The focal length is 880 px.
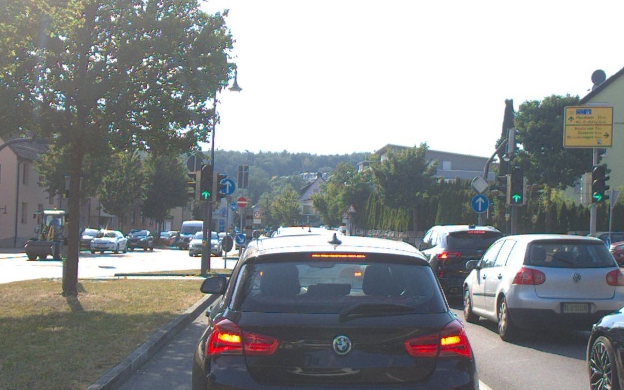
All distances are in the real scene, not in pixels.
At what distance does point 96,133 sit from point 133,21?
211cm

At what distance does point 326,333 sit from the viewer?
4.84 meters

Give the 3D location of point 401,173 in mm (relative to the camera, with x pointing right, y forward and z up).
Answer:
(6463, 64106, 1489)

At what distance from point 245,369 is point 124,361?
15.3 feet

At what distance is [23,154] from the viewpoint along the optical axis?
6192 cm

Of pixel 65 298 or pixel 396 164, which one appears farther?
pixel 396 164

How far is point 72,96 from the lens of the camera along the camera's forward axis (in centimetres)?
1631

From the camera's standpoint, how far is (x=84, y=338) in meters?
10.9

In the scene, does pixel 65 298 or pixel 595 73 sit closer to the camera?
pixel 65 298

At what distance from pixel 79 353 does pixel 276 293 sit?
5168mm

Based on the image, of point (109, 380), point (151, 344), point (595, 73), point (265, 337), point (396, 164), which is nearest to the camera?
point (265, 337)

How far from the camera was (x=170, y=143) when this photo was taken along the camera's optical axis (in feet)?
55.9

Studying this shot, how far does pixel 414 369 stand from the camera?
4.91 meters

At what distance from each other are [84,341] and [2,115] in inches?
251

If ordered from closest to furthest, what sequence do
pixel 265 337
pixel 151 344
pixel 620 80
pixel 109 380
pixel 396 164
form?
pixel 265 337
pixel 109 380
pixel 151 344
pixel 396 164
pixel 620 80

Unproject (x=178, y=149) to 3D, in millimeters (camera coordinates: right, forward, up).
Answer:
(-2697, 17884, 868)

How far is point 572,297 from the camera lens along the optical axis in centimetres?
1201

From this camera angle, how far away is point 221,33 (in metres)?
16.7

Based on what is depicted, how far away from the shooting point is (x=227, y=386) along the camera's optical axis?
16.1ft

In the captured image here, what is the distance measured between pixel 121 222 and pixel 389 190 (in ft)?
88.7

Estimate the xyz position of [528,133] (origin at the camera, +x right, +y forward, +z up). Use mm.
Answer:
(13095, 53788, 3534)

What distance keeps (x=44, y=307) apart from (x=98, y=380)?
7732mm

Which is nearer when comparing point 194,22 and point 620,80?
point 194,22
